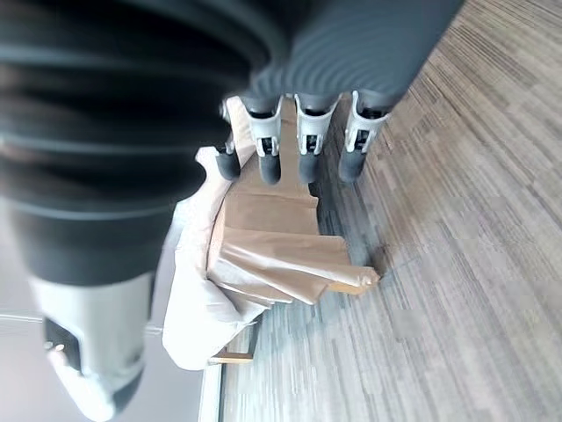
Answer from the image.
Operator: How far is the surface at (434,163) from me, looking through this camera? (Unit: m) Answer in a sentence.
Robot: The depth is 0.813 m.
Operator: What's the distance from my viewpoint to the surface at (379,347)? (Unit: m) Tell me briefly.
Robot: Somewhere near 0.838 m.
Operator: i need the depth for the surface at (477,79)
(Unit: m) Tell me briefly.
Robot: Roughly 0.758 m.
Operator: When you look at this picture and think about how far things are from the camera, which would you say is nearer, the surface at (94,301) or the surface at (336,222)? Answer in a sentence.
Robot: It's the surface at (94,301).
Operator: depth of the surface at (295,399)
(Unit: m) Tell me briefly.
Robot: Around 1.136 m.
Operator: How far would I have to move to get from the surface at (94,301) to the surface at (434,163) in a straight line? (Unit: m) Answer in a sentence.
Robot: That's roughly 0.932 m.
Operator: Distance of the surface at (318,349) from camera < 3 m? Write 1 for yes and 0 for no.
Robot: 1
